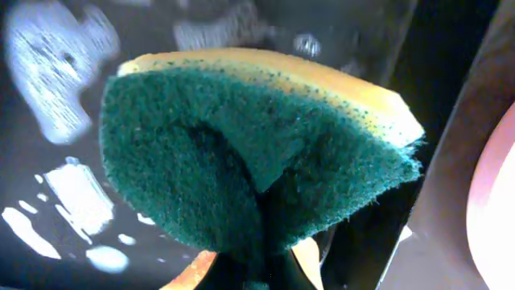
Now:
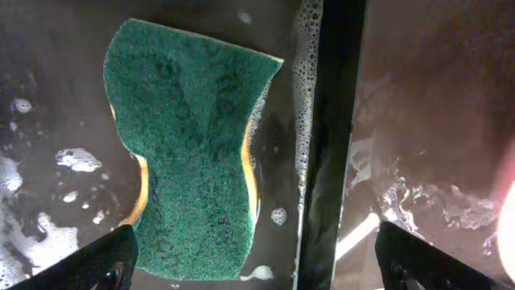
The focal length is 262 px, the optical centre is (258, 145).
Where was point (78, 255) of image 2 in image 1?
on the gripper
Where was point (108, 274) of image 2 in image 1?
on the gripper
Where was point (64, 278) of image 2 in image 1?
on the gripper
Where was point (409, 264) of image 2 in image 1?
on the gripper
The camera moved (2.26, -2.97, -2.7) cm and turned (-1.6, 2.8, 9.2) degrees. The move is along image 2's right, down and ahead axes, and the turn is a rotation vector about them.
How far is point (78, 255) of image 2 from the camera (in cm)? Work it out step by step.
Same point in image 1: it moves with the camera, so can't triangulate
Depth by eye: about 7.0 cm
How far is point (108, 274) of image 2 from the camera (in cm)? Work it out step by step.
Same point in image 1: it moves with the camera, so can't triangulate
Depth by eye: about 7.9 cm
